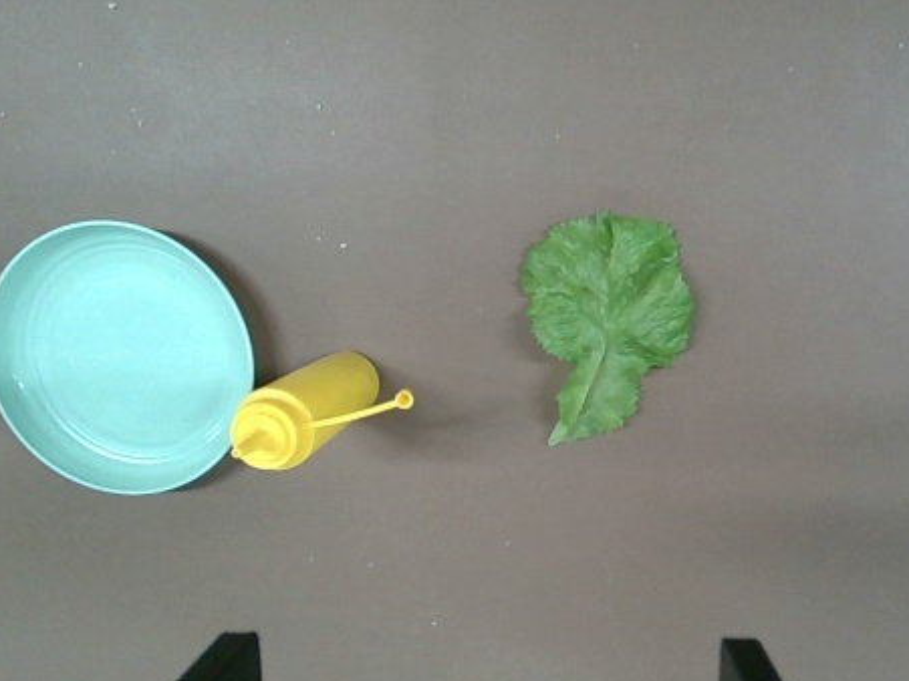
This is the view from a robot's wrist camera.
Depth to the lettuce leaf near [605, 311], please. 54.0 centimetres or so.
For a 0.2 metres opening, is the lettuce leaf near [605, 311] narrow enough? yes
